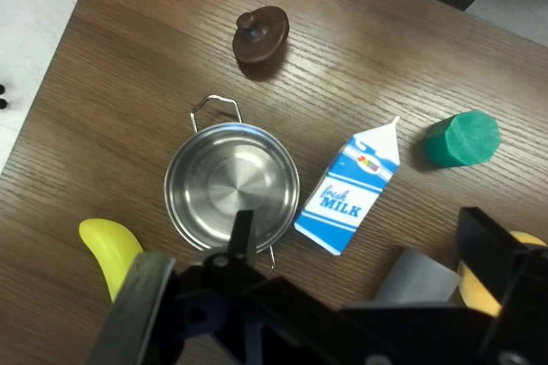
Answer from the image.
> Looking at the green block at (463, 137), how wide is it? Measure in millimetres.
37 mm
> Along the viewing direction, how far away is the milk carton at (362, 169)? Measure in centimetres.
25.4 cm
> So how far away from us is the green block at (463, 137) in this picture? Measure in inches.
10.4 in
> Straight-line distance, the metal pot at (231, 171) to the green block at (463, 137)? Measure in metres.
0.177 m
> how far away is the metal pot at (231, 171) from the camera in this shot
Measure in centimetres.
30.3 cm
